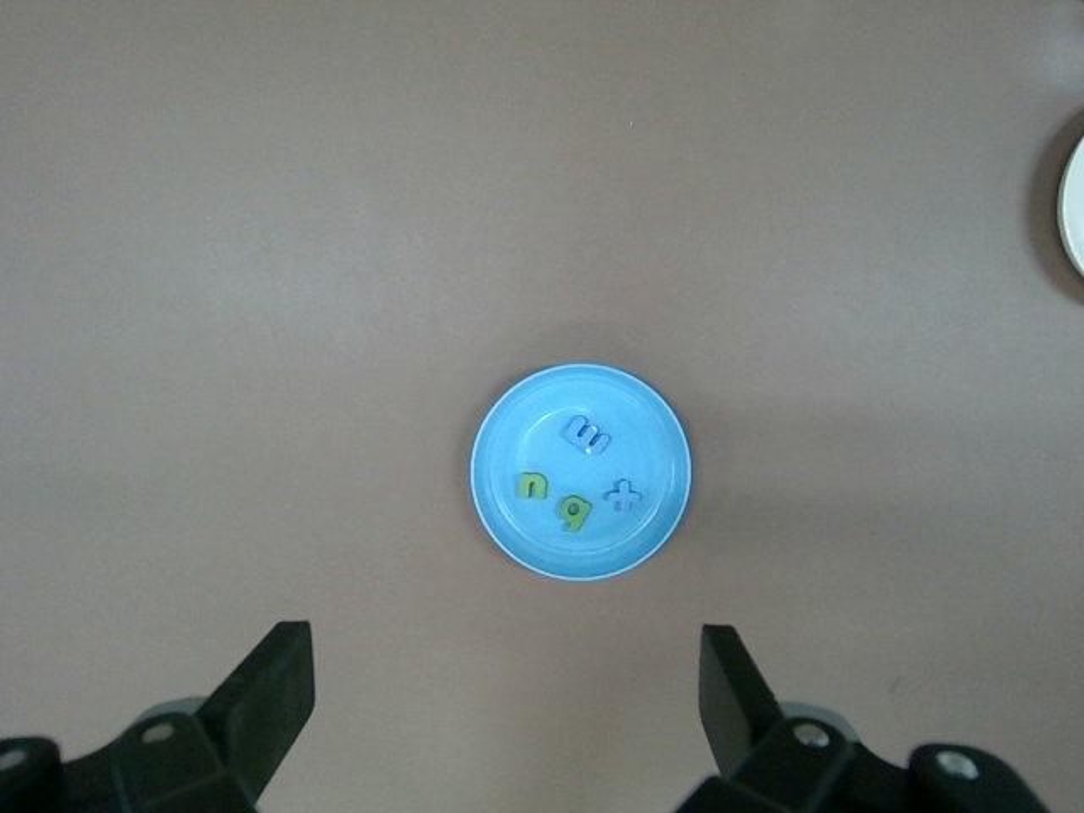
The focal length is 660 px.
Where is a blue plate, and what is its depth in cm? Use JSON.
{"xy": [581, 464], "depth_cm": 61.3}
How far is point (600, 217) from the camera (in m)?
0.598
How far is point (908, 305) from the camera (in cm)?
61.1
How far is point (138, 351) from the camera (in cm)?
60.1
